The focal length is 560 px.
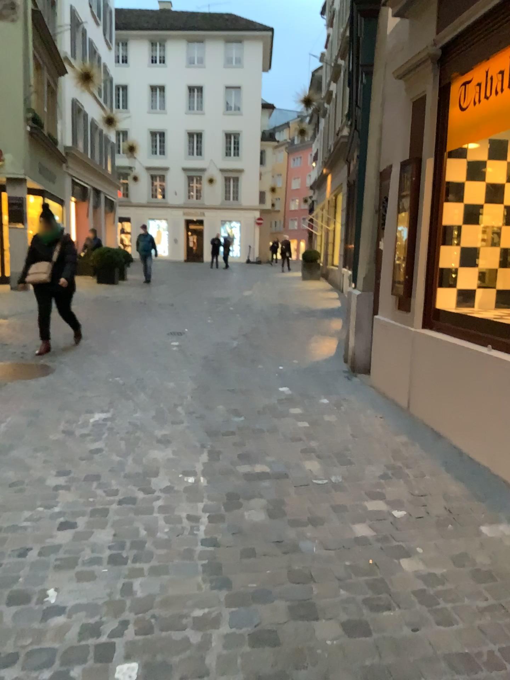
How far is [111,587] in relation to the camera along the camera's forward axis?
6.73 ft

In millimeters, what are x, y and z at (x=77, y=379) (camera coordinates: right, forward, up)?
(-1494, 4770, -400)

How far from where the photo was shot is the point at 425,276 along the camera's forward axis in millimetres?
3977

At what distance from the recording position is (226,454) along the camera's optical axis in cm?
327

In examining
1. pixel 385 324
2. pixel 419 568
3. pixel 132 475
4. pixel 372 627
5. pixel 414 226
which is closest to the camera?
pixel 372 627

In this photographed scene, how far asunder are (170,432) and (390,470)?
4.56ft

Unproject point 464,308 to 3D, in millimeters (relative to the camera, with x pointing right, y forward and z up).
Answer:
(1506, 4035, 174)

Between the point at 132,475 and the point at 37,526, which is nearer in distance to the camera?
the point at 37,526

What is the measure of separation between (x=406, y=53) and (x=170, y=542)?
12.2 ft

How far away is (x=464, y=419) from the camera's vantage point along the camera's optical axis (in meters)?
3.30

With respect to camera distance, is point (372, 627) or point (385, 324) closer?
point (372, 627)

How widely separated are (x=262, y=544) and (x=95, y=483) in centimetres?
102

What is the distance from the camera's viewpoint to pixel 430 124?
391 centimetres

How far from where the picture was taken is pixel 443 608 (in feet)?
6.37

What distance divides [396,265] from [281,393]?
1397 mm

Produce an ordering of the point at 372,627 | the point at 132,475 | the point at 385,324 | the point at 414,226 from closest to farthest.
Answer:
the point at 372,627, the point at 132,475, the point at 414,226, the point at 385,324

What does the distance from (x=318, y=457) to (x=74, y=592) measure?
160 cm

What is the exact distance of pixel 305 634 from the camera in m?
1.82

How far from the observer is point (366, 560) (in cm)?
222

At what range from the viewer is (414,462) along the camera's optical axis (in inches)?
124

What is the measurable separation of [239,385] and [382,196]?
1.98 metres

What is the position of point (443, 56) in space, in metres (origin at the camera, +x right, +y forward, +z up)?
(1.27, 3.77, 1.85)

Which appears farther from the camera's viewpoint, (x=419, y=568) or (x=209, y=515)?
(x=209, y=515)
